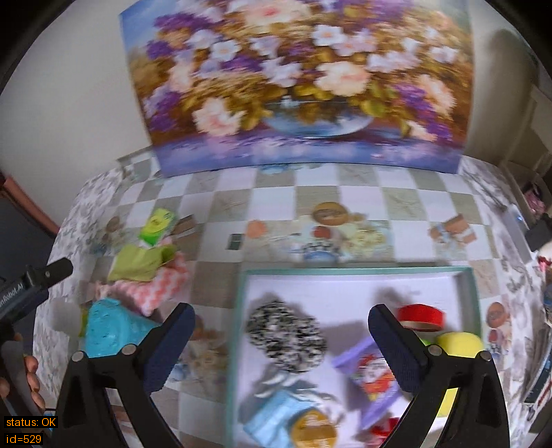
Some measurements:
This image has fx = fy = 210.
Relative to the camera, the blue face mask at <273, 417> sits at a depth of 15.4 cm.
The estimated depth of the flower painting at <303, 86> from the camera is 24.2 cm.
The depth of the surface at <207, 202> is 32.8 cm.
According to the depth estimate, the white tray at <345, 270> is 21.9 cm from the camera.
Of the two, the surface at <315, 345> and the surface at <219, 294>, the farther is the surface at <219, 294>.
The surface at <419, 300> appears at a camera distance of 21.0 cm.
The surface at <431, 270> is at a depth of 20.4 cm.
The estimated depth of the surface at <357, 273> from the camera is 22.0 cm.
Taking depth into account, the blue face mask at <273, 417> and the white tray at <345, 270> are 17.2 cm apart.
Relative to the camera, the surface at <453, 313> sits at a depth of 19.2 cm.
